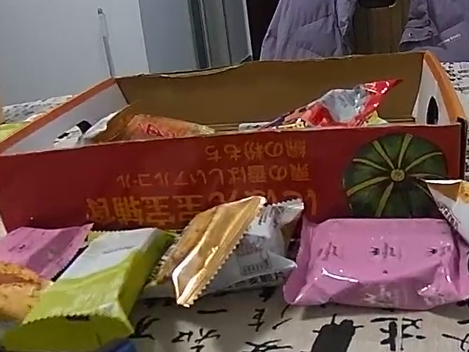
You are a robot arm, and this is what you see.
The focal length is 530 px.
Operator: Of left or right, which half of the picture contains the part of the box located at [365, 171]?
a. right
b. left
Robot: a. right
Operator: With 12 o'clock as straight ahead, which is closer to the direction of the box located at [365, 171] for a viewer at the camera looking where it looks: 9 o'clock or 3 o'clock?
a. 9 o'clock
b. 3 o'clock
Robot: b. 3 o'clock
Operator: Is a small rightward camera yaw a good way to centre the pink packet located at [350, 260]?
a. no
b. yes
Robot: b. yes
